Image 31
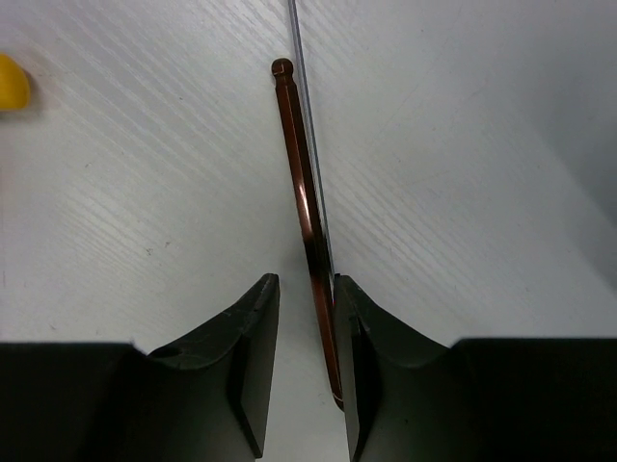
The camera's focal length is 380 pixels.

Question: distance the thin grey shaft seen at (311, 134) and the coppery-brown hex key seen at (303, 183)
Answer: Around 2cm

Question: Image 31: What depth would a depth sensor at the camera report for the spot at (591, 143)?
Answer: Around 16cm

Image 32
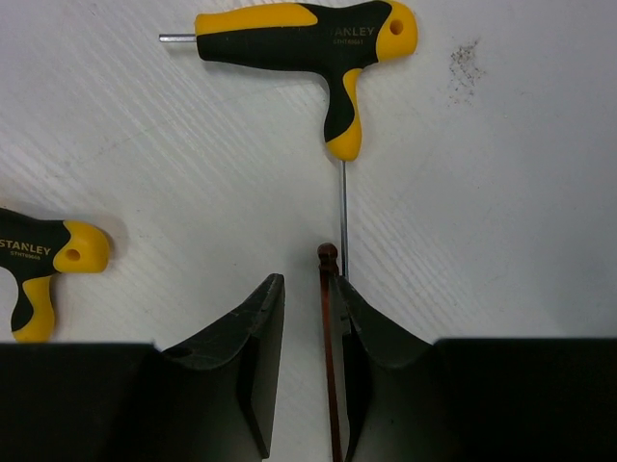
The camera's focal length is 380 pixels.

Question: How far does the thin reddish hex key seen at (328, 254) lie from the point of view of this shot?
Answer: Around 16cm

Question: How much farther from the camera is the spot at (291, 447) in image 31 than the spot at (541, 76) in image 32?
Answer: 3cm

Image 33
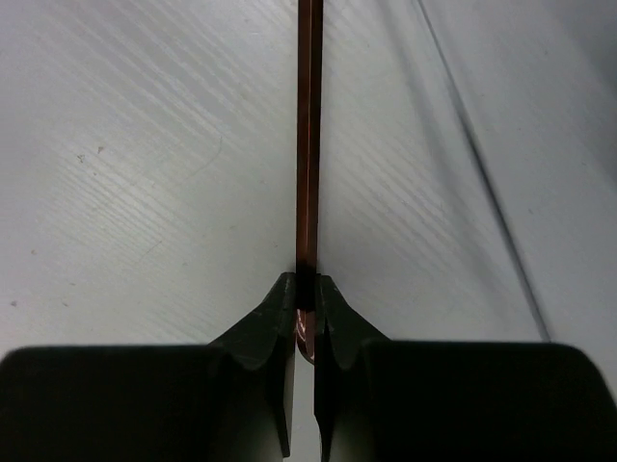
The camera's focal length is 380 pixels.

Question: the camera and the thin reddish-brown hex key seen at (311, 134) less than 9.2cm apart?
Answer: No

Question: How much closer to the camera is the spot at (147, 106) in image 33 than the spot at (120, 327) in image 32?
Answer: 3cm

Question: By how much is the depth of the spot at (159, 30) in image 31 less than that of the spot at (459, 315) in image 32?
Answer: 4cm

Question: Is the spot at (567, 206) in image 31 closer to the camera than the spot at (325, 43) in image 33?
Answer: No

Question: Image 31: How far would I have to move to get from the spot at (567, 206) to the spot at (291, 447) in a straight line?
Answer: Around 17cm

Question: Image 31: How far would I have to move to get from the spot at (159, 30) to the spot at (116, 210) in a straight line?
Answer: Around 7cm

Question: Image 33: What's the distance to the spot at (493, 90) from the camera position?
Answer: Around 13cm

